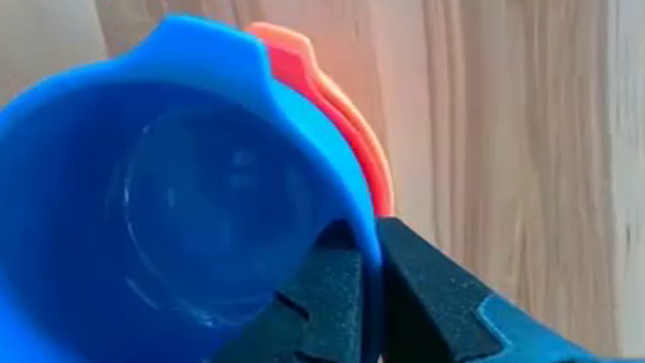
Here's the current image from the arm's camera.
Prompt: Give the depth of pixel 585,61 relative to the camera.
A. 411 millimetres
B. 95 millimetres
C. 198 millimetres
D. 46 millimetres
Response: C

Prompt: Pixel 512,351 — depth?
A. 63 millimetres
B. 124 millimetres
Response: A

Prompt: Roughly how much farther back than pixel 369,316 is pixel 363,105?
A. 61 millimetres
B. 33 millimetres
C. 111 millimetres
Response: C

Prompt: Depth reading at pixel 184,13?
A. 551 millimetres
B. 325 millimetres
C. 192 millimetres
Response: C

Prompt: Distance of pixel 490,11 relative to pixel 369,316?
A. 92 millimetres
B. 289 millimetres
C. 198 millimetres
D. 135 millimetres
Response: D

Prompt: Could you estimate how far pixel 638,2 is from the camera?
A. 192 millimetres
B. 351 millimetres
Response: A

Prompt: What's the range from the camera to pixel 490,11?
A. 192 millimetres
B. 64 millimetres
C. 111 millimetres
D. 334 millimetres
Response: A

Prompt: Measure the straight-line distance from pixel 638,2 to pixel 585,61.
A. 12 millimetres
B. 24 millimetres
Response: B

